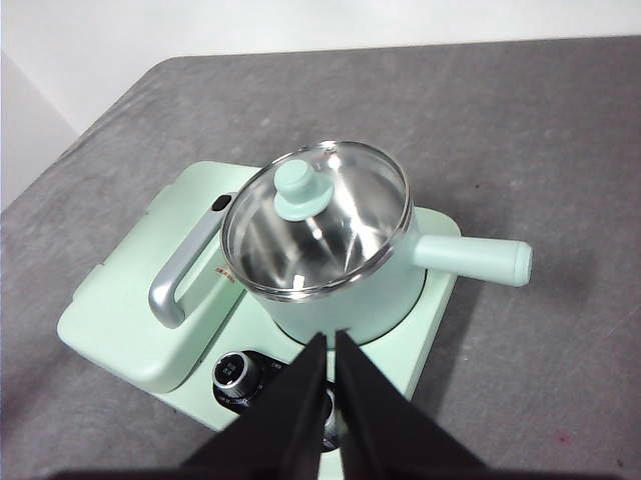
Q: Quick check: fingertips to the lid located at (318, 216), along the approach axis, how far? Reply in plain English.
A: Ignoring sideways offset, the lid located at (318, 216) is ahead of the fingertips along the gripper's pointing direction by 0.220 meters.
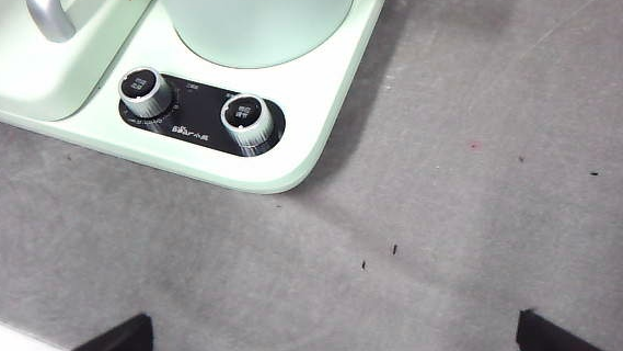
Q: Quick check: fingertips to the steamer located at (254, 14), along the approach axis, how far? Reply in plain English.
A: Ignoring sideways offset, the steamer located at (254, 14) is ahead of the fingertips along the gripper's pointing direction by 0.260 meters.
